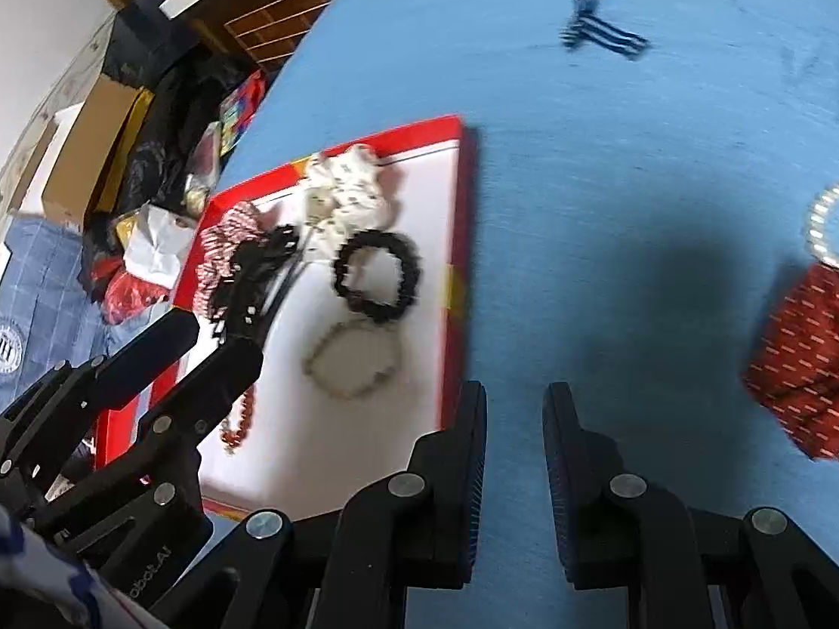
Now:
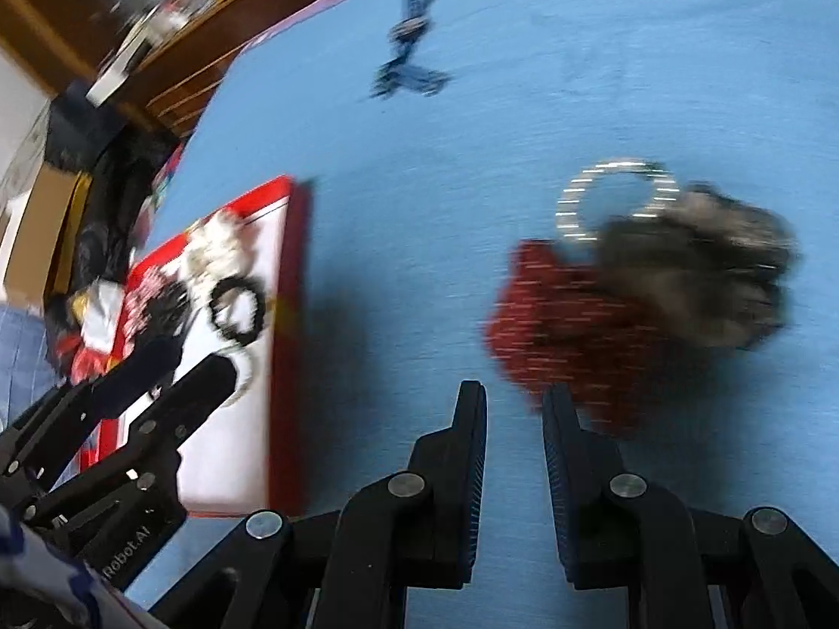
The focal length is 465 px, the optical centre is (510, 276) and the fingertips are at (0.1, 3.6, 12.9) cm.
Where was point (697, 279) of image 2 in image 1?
out of view
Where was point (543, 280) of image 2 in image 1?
out of view
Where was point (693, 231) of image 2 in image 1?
out of view
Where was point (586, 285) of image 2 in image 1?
out of view
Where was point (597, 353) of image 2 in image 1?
out of view
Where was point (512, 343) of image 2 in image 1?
[796, 376]
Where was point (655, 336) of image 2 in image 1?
out of view
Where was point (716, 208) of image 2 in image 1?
out of view
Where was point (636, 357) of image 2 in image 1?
out of view
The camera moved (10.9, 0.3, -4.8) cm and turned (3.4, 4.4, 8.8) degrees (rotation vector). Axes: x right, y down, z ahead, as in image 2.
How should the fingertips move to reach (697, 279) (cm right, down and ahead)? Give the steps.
In image 1: out of view, so can't triangulate
Estimated depth ≈ 17.4 cm
Right of the camera ≈ 7.4 cm
Down from the camera ≈ 0.1 cm
Offset = (right, down, depth) - fingertips = (7.4, 0.1, 17.4) - (0.1, 3.6, 12.9) = (7.3, -3.5, 4.5) cm
Would the fingertips close on that exact spot? no
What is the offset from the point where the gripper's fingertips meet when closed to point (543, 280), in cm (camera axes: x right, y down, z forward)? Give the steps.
In image 1: out of view, so can't triangulate
Estimated depth ≈ 21.1 cm
Right of the camera = (x - centre x) × depth / focal length = (543 - 510) × 21.1 / 465 = 1.5 cm
Down from the camera = (y - centre y) × depth / focal length = (280 - 276) × 21.1 / 465 = 0.2 cm
Offset = (right, down, depth) - fingertips = (1.5, 0.2, 21.1) - (0.1, 3.6, 12.9) = (1.4, -3.4, 8.2) cm
Would the fingertips close on that exact spot? no
